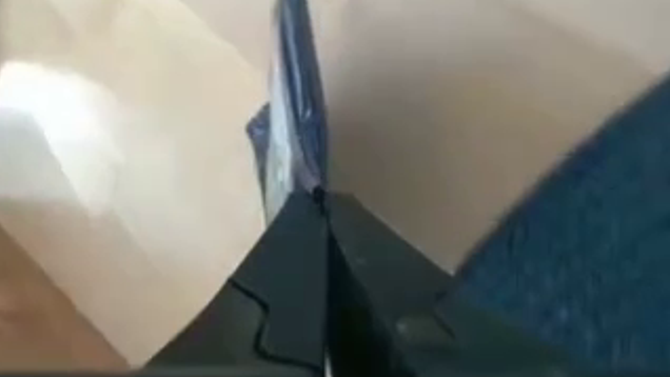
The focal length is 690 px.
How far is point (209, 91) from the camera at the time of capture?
213 mm

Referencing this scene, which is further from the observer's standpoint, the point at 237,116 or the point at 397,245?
the point at 237,116

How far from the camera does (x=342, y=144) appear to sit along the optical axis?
0.171 meters

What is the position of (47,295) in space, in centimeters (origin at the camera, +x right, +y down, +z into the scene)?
(-11.1, 4.2, 26.1)

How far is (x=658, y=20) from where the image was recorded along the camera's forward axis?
4.73 inches

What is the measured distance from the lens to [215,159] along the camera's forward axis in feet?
0.679

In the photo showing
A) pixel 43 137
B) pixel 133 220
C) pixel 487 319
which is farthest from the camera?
pixel 43 137

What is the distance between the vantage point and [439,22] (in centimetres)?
15.2

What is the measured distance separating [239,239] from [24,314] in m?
0.097

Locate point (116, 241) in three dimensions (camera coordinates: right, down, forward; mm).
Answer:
(-79, 19, 246)

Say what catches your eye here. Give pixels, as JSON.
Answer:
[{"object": "sachet", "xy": [287, 51]}, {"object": "disc", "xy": [296, 165]}]

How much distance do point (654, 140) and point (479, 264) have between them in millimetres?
40

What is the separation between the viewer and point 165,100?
231 millimetres

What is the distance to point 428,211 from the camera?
5.94 inches

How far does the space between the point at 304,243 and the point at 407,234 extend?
0.074 metres

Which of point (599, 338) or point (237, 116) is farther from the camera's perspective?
point (237, 116)

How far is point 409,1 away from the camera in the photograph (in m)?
0.159
